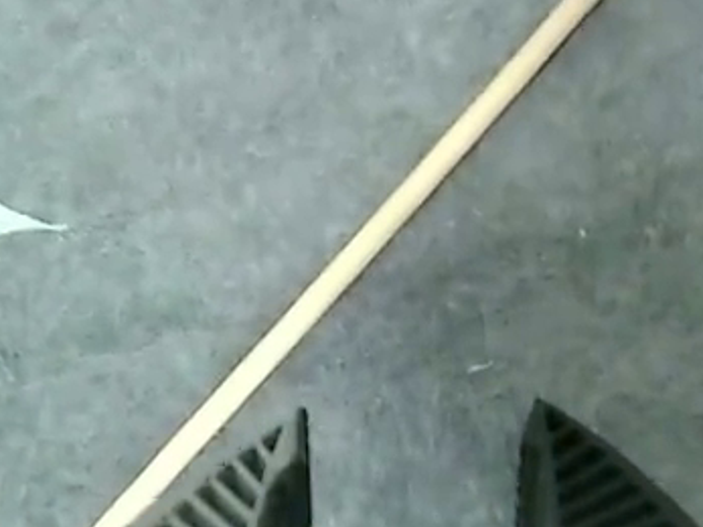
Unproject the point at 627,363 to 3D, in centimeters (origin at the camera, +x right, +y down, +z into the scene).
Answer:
(4.7, 1.7, 15.7)

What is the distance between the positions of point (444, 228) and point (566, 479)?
58 mm

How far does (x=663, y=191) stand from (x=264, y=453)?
0.276 ft

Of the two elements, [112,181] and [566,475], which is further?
[112,181]

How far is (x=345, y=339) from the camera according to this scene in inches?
6.28

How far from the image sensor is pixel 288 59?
0.160 meters

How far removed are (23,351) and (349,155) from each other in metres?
0.066

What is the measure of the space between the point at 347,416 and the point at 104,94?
2.76 inches

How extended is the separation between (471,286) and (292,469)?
0.054 meters

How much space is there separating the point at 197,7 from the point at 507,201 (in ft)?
0.207

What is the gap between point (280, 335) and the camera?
160 mm

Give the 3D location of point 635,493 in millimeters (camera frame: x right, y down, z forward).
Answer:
(33, 27, 105)

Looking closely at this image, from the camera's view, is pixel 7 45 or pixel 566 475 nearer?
pixel 566 475

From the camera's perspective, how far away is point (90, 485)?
161 millimetres

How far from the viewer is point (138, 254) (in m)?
0.161

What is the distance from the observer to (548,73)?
15.8cm

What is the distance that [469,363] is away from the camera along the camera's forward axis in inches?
6.22

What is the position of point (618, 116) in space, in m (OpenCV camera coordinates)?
(0.046, -0.025, 0.157)

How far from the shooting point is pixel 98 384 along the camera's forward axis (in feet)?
0.529

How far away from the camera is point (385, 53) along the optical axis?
0.520ft
